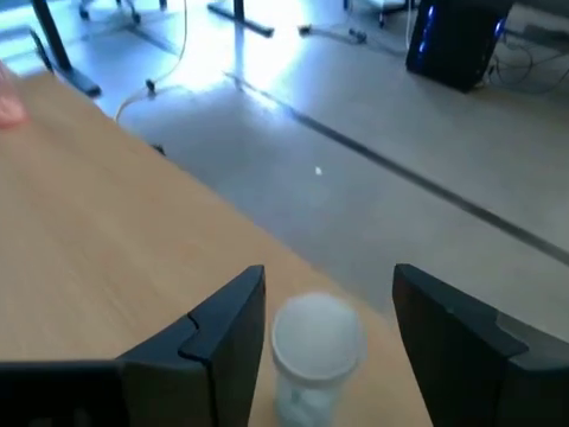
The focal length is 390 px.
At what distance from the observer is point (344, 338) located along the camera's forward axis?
104 millimetres

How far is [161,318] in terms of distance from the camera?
178mm

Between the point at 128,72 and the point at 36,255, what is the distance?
246.0 centimetres

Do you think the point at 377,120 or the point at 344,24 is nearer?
the point at 377,120

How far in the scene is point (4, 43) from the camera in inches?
100.81

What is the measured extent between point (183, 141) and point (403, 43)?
71.33 inches

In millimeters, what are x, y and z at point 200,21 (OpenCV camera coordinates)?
(-625, -1438, 2908)

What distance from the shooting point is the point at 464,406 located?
6.9 centimetres

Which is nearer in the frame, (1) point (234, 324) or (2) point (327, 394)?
(1) point (234, 324)

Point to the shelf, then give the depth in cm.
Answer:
[68,261], 19.8 cm

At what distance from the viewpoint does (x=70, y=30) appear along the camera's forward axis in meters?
2.722

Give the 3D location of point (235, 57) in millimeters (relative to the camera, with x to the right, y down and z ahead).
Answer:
(-319, -1022, 2536)

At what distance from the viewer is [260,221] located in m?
1.538

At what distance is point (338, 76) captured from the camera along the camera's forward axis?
2389mm

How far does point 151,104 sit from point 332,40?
1.409 m

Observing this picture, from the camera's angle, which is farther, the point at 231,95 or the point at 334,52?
the point at 334,52

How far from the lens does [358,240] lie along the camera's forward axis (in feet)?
4.853

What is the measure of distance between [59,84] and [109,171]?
128mm
